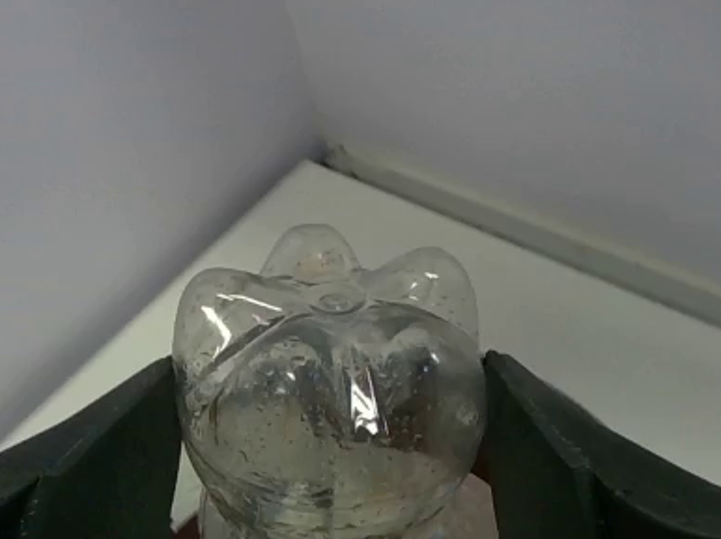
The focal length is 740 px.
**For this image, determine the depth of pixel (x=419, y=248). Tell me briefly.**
Estimated at 60.1 cm.

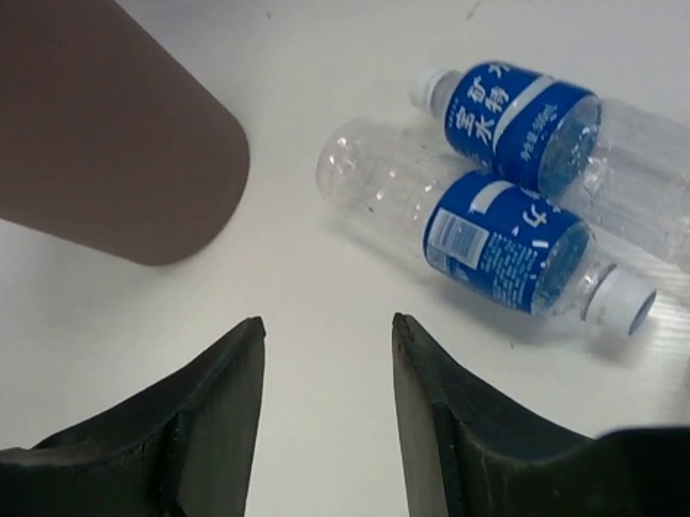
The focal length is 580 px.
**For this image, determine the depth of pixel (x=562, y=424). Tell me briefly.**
Estimated at 30.8 cm.

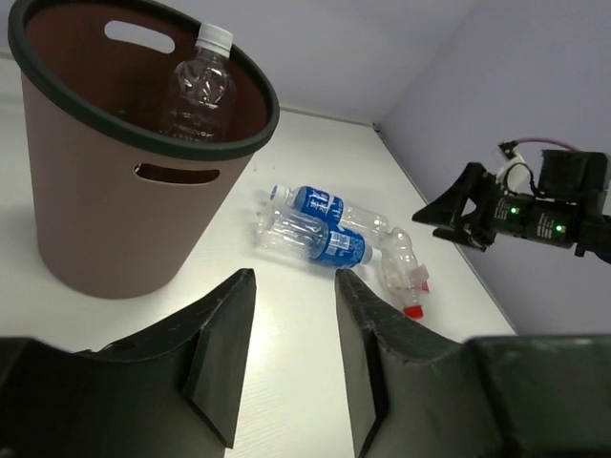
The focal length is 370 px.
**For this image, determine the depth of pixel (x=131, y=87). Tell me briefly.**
Estimated at 37.2 cm.

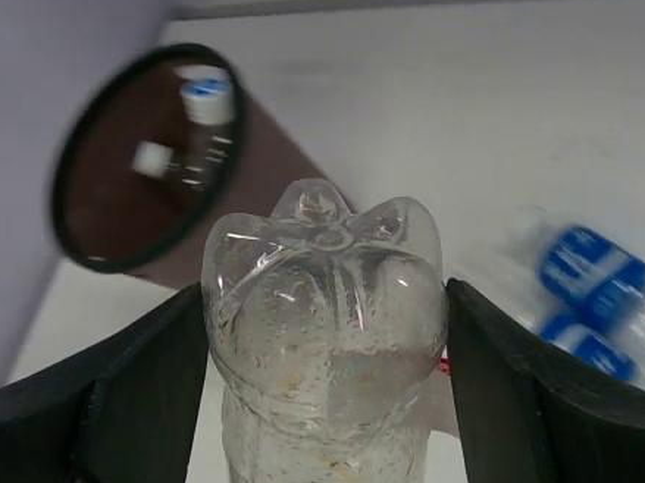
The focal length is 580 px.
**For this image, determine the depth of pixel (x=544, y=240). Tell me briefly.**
Estimated at 51.8 cm.

